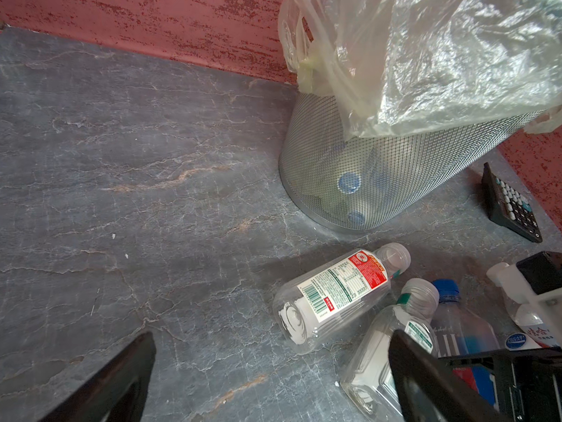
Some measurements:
Judging by eye, point <26, 178> is 27.2 cm from the camera.
Judging by eye, point <276, 125> is 45.6 cm from the camera.
Judging by eye, point <493, 246> is 46.2 cm from the camera.
Judging by eye, point <45, 391> is 19.3 cm from the camera.
